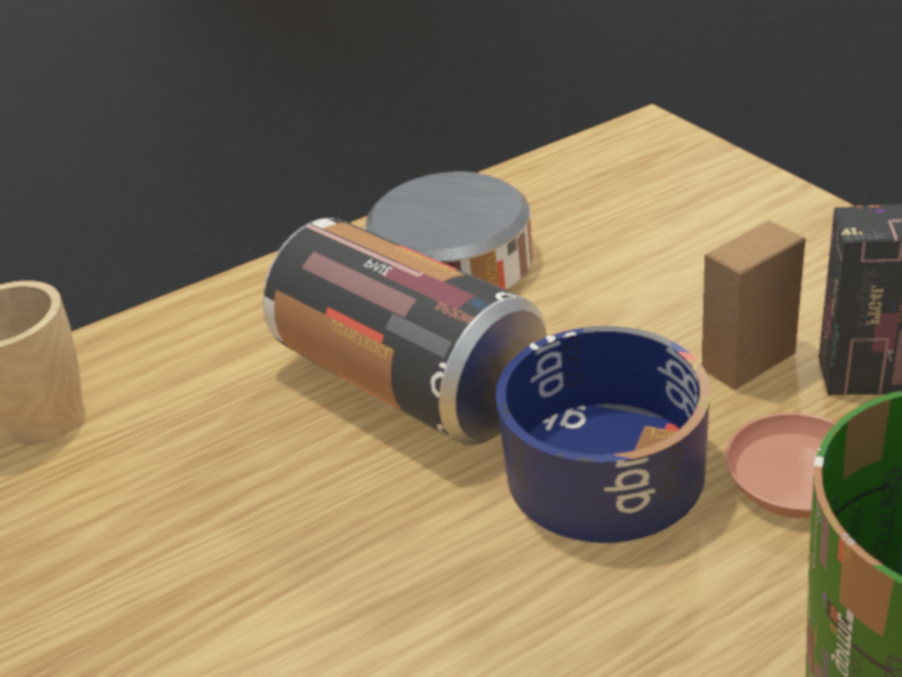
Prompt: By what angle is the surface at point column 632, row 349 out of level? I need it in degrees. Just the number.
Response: 89

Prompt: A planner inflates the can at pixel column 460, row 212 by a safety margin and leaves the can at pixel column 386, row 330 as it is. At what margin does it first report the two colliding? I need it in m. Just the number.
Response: 0.008

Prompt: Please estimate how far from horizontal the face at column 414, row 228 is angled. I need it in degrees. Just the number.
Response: 0

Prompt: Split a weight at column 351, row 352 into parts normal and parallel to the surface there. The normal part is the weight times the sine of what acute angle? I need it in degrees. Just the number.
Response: 12

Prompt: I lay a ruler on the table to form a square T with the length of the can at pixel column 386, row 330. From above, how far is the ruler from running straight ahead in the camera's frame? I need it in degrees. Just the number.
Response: 43

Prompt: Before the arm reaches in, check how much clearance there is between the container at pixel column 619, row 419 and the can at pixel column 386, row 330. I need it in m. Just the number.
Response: 0.004

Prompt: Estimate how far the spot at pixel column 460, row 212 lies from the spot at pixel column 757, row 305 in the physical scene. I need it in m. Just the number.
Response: 0.167

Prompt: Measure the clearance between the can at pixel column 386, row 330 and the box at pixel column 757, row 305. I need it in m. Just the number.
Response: 0.068

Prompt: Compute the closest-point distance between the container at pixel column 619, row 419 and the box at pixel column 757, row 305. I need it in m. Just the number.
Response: 0.033

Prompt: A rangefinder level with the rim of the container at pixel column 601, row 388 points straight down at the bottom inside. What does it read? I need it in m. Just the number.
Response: 0.039

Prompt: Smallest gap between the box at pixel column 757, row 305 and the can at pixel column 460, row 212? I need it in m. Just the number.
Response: 0.110

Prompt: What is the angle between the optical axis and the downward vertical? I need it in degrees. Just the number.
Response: 54

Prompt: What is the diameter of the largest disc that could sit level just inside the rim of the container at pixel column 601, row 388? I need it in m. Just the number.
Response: 0.075

